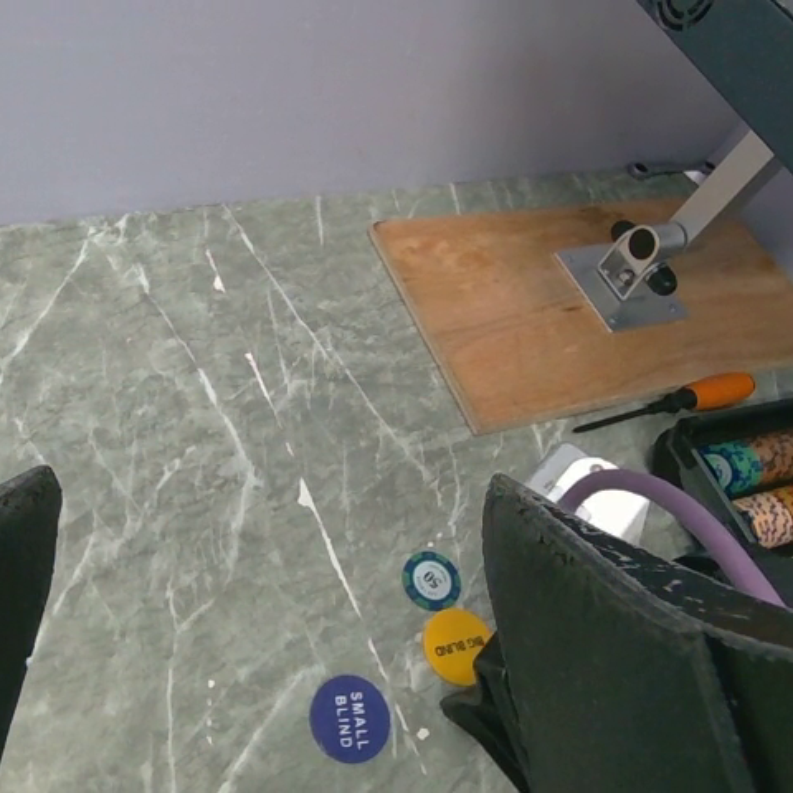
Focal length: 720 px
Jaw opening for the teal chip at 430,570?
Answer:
1.5 inches
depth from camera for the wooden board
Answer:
23.3 inches
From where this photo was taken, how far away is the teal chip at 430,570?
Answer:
18.7 inches
